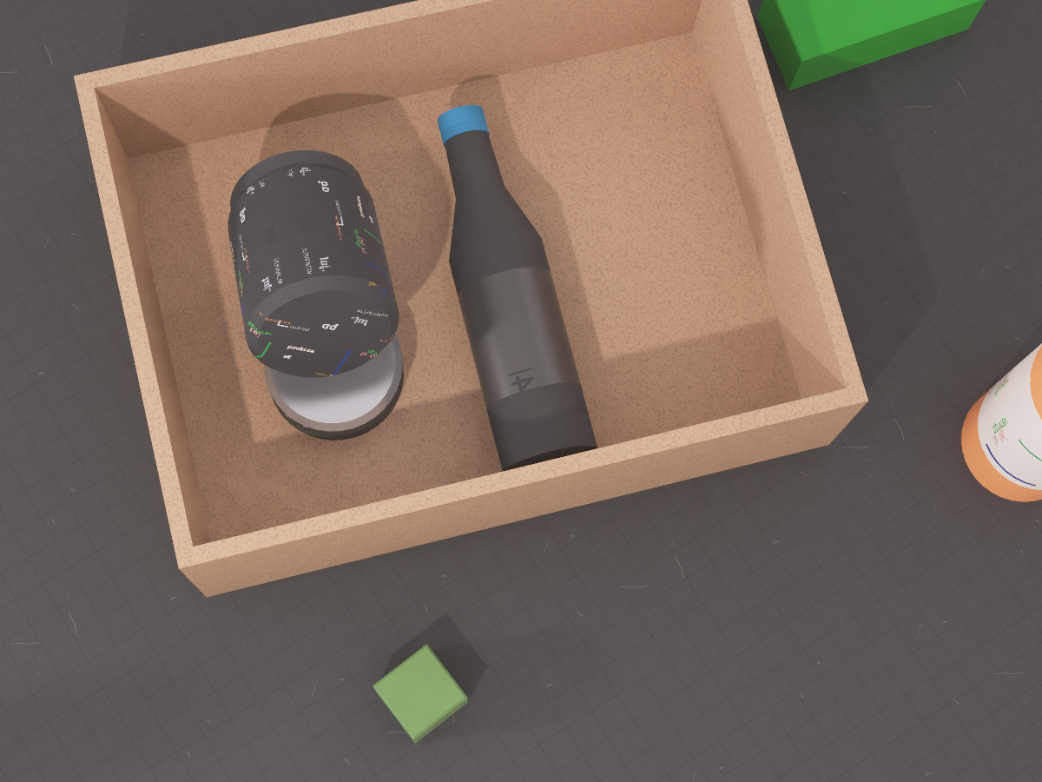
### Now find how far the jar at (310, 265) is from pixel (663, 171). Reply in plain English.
They're about 27.8 centimetres apart.

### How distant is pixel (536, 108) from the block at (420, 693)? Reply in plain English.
The distance is about 39.1 centimetres.

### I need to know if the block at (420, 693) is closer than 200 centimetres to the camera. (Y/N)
Y

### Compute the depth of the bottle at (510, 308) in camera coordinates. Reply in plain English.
Roughly 115.7 centimetres.

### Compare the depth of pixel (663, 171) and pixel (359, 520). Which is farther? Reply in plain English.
It's pixel (663, 171).

